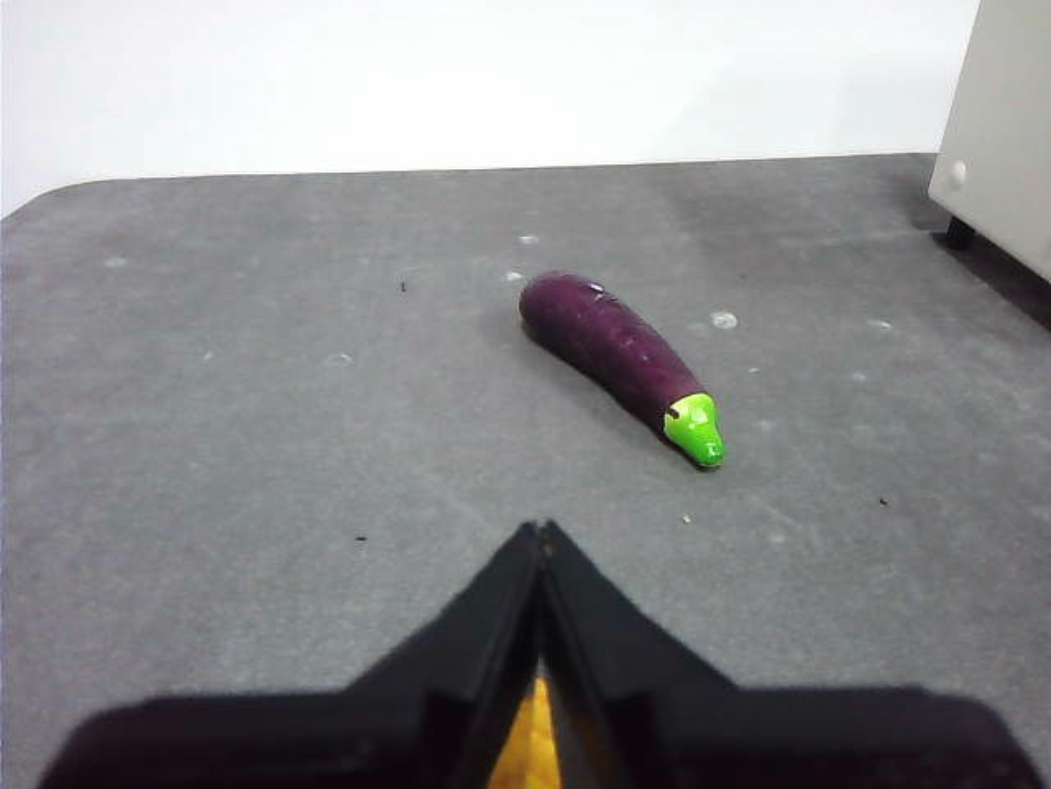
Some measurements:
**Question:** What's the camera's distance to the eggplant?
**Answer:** The eggplant sits about 14.4 in away.

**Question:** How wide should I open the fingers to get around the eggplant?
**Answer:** Something like 1.6 in.

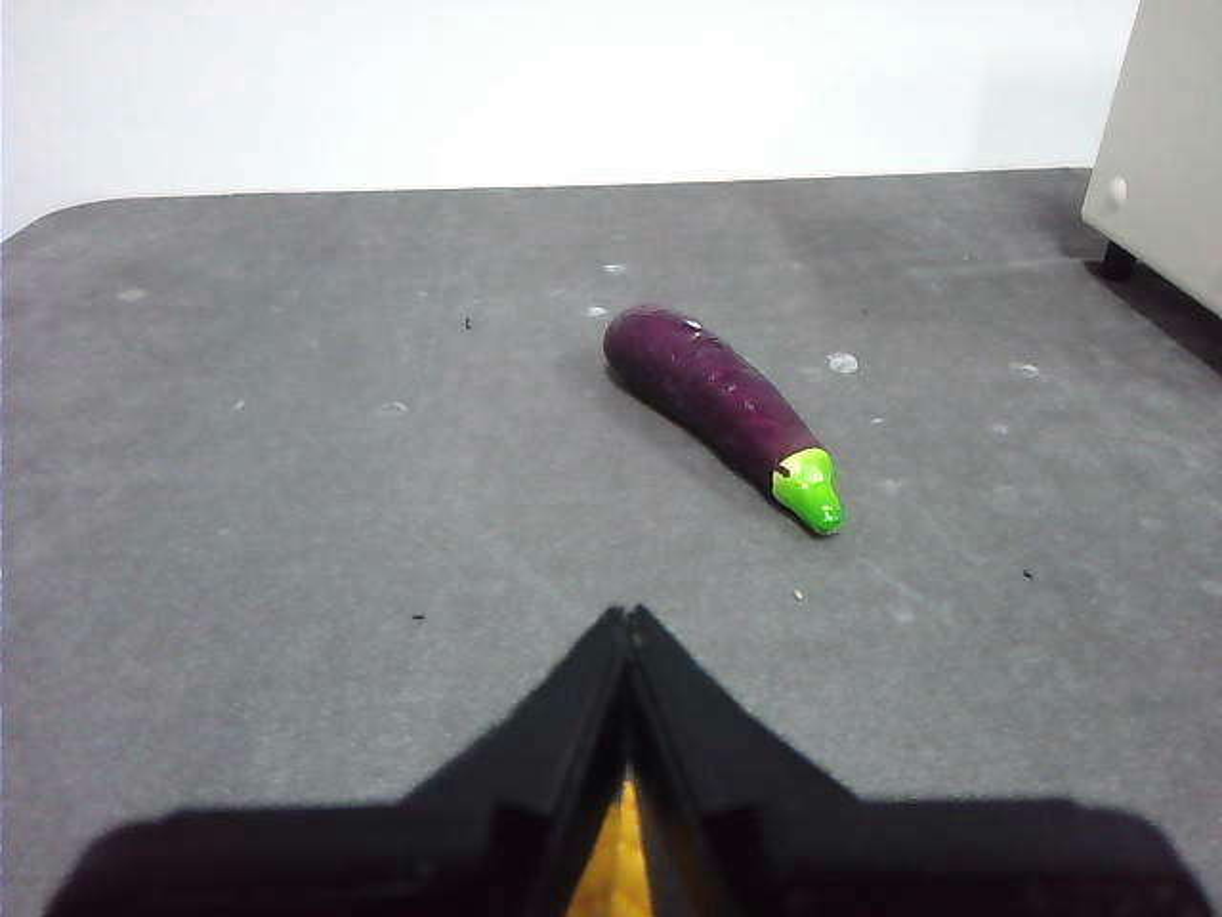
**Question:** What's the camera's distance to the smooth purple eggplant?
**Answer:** The smooth purple eggplant sits about 14.5 in away.

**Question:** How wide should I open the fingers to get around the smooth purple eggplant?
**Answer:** Something like 1.6 in.

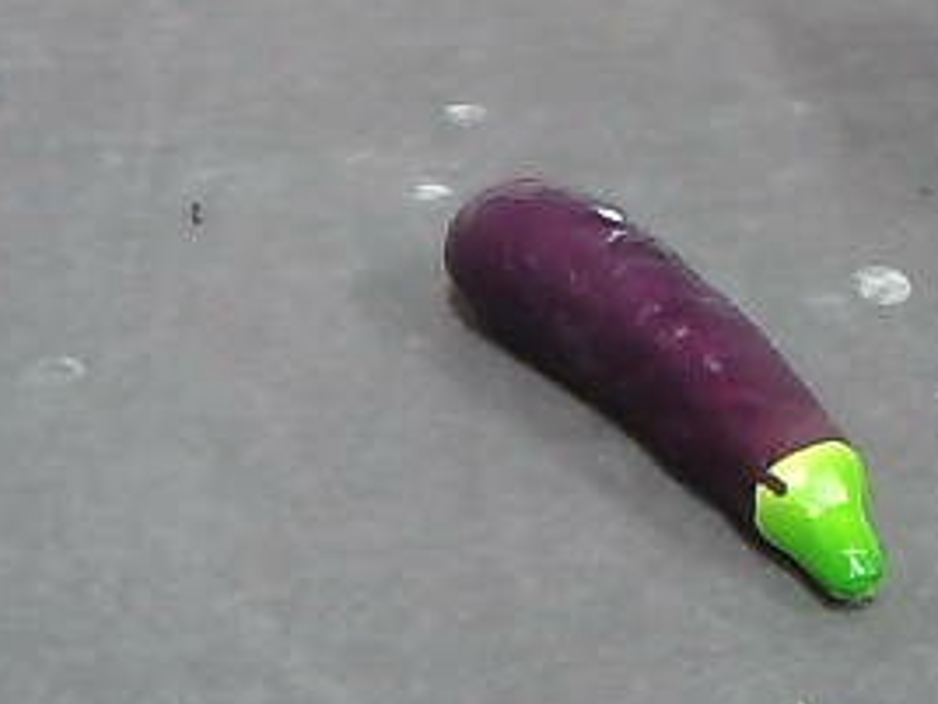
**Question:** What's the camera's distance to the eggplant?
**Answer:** The eggplant sits about 14.4 in away.

